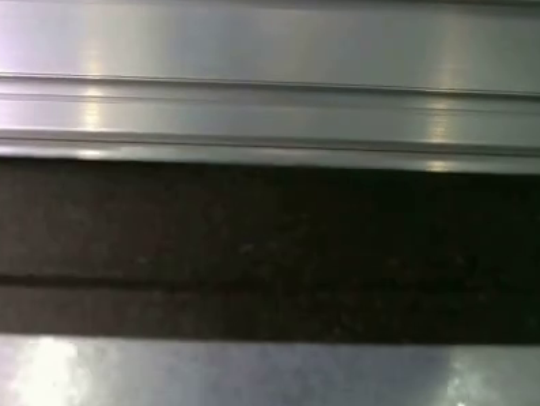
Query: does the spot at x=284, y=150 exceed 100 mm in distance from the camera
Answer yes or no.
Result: Yes
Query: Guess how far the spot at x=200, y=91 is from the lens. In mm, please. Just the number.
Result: 218
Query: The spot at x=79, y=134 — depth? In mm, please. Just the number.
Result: 215
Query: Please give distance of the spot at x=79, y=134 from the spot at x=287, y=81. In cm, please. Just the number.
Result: 8.7
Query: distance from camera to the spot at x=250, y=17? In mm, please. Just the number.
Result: 220
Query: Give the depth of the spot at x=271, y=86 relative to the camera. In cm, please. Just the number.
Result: 22.1
